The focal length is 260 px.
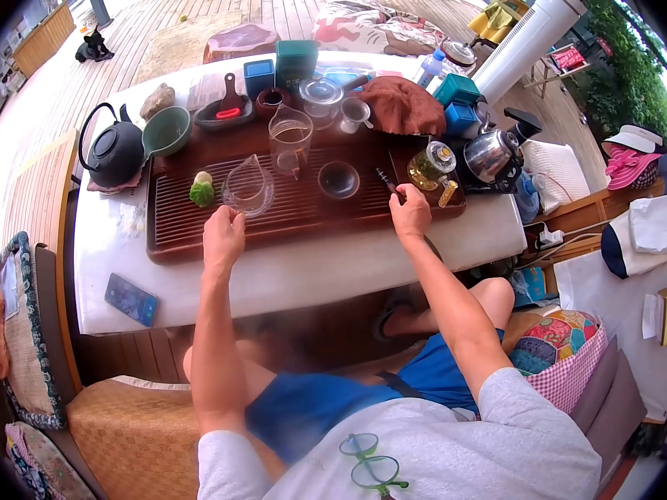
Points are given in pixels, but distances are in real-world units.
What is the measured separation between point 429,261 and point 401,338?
0.589m

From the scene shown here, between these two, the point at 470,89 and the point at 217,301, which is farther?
the point at 470,89

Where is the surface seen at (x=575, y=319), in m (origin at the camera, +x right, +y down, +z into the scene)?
(0.731, 0.213, 0.490)

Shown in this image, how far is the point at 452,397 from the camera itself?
1.457 ft

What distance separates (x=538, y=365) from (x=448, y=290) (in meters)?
0.431

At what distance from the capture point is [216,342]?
31.0 centimetres

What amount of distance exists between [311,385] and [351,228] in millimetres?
340

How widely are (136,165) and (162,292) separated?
1.052 feet

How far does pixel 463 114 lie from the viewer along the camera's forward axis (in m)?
0.592

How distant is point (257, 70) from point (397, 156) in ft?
1.359

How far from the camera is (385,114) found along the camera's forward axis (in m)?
0.516

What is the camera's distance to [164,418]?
0.458 metres

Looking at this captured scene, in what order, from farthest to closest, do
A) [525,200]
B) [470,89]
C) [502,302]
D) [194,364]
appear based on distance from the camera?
1. [525,200]
2. [470,89]
3. [502,302]
4. [194,364]

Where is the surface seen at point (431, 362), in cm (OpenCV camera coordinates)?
(23.9, 27.7, 55.3)

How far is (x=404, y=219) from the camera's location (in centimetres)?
48.5

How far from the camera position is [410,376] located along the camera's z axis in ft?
1.711

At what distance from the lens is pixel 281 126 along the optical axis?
0.434 metres

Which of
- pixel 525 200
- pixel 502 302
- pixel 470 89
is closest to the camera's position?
pixel 502 302

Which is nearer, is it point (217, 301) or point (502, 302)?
point (217, 301)

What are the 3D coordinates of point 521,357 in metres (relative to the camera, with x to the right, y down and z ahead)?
(0.526, 0.303, 0.530)

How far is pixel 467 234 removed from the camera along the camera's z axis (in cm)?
63.1

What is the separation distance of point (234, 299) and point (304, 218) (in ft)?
0.745
